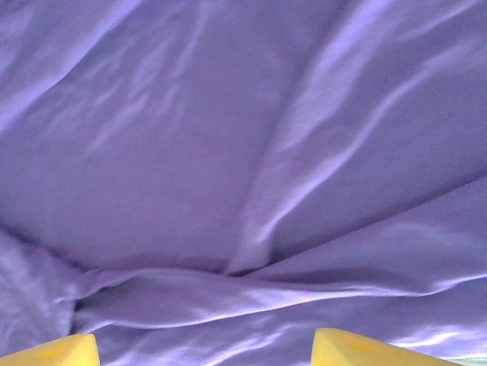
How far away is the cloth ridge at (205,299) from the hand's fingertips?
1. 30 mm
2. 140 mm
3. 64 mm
2
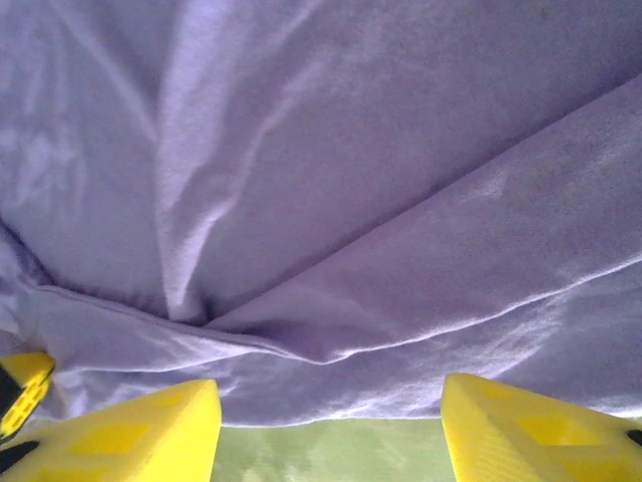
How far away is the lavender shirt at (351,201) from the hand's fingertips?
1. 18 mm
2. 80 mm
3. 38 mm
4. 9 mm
2
